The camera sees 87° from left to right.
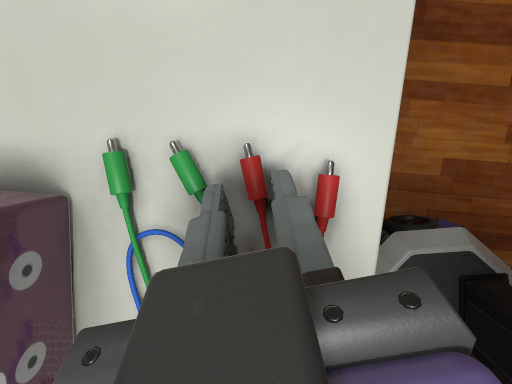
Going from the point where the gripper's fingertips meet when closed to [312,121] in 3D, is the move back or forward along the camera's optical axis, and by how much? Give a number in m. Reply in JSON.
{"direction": "forward", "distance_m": 0.023}

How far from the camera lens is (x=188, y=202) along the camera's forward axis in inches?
7.56

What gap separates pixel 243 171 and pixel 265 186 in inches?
0.69

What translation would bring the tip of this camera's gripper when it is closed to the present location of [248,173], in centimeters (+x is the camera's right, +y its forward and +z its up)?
(-0.2, 1.6, 1.5)

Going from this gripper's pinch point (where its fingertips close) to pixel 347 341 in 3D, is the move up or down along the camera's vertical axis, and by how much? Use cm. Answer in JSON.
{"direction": "down", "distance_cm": 2.9}

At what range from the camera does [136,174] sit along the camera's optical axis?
19.1 centimetres

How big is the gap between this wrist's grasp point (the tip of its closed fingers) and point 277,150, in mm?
45

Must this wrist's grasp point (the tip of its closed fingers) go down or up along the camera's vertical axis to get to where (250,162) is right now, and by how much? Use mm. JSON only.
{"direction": "up", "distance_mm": 22}

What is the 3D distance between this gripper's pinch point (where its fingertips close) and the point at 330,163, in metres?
0.058

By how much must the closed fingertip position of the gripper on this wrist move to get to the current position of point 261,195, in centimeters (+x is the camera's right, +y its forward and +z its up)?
(0.6, 1.8, 0.1)

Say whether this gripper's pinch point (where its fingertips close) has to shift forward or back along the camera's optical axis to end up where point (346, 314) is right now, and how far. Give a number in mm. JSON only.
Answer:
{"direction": "back", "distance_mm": 95}

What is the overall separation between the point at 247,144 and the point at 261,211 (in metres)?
0.045

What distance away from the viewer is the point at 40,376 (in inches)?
6.95

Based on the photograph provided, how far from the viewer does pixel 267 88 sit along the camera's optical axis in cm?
17.9

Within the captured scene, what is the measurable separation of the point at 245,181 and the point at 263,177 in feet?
0.040

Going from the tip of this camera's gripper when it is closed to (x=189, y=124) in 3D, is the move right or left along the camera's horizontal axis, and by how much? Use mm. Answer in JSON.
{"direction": "left", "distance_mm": 43}

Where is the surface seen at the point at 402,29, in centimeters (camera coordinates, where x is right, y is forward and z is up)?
(9.3, 17.1, 10.3)

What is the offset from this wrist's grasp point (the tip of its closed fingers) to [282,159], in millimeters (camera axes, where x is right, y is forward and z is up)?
(21, 27, 25)

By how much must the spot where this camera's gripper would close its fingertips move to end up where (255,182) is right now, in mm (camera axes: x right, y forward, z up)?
(2, 16, 9)

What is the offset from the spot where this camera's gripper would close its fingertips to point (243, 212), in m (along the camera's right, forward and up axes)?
(-0.006, 0.033, -0.011)
